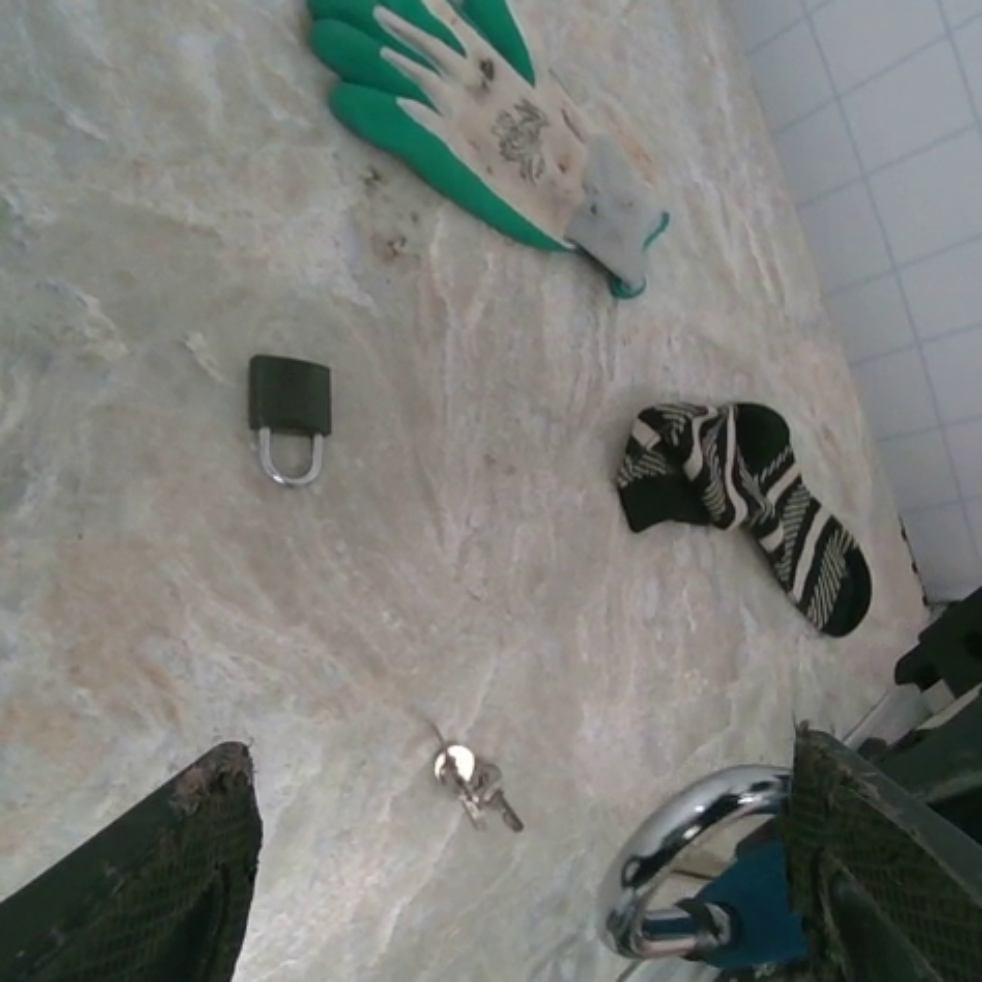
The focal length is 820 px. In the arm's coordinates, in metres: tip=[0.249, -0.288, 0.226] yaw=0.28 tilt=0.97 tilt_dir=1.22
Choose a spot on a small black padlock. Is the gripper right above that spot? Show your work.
Small black padlock: at (289, 388)
Going straight down, the gripper lands at: (77, 735)
Gap right in the picture ≈ 0.058 m
Gap up in the picture ≈ 0.129 m
Picture right, in the arm's axes = (cos(yaw), sin(yaw)) = (cos(0.28), sin(0.28)) = (0.961, 0.276)
Picture up, in the arm's axes = (-sin(yaw), cos(yaw)) = (-0.276, 0.961)
Move = gap right × picture right + gap up × picture up = 0.058 × (0.961, 0.276) + 0.129 × (-0.276, 0.961) = (0.020, 0.140) m
Goal = tip + move = (0.249, -0.288) + (0.020, 0.140) = (0.269, -0.148) m
Distance to move = √(0.020² + 0.140²) = 0.141 m
Lined up (within 0.02 m)? 0.141 ≥ 0.02, so no
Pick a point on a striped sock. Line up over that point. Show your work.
Striped sock: at (703, 465)
Going straight down, the gripper lands at: (77, 735)
Gap right in the picture ≈ 0.296 m
Gap up in the picture ≈ 0.139 m
Picture right, in the arm's axes = (cos(yaw), sin(yaw)) = (cos(0.28), sin(0.28)) = (0.961, 0.276)
Picture up, in the arm's axes = (-sin(yaw), cos(yaw)) = (-0.276, 0.961)
Move = gap right × picture right + gap up × picture up = 0.296 × (0.961, 0.276) + 0.139 × (-0.276, 0.961) = (0.246, 0.215) m
Goal = tip + move = (0.249, -0.288) + (0.246, 0.215) = (0.495, -0.073) m
Distance to move = √(0.246² + 0.215²) = 0.327 m
Lined up already (within 0.02 m)? 0.327 ≥ 0.02, so no
